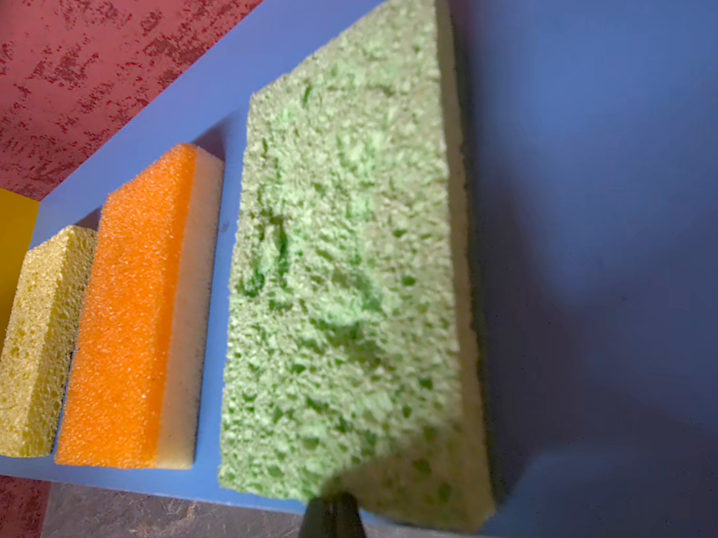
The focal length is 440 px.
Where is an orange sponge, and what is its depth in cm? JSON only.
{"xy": [132, 406], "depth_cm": 15.1}
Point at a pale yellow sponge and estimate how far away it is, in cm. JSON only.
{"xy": [22, 415], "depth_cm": 23.2}
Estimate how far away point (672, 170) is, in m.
0.083
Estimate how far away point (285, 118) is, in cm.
13.6
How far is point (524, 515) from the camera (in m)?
0.085
